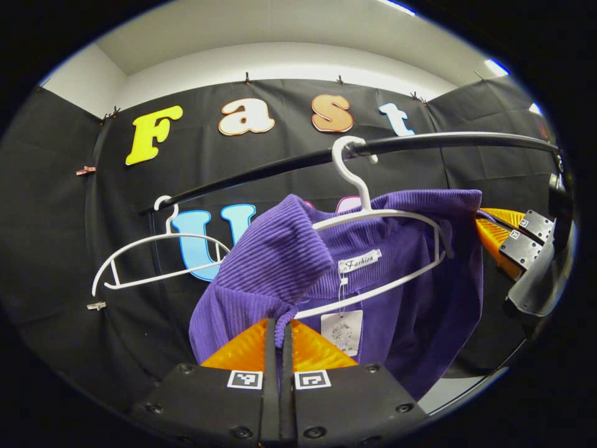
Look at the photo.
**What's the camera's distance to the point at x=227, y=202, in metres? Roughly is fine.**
It's about 0.69 m away.

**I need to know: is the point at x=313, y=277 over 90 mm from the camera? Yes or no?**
yes

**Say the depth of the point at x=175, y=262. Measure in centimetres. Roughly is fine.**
Roughly 66 cm from the viewpoint.

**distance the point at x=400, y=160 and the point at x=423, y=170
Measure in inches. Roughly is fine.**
Estimated: 6 in.

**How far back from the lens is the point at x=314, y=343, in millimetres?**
The depth is 101 mm.

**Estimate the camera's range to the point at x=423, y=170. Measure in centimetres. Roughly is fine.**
That's 84 cm.

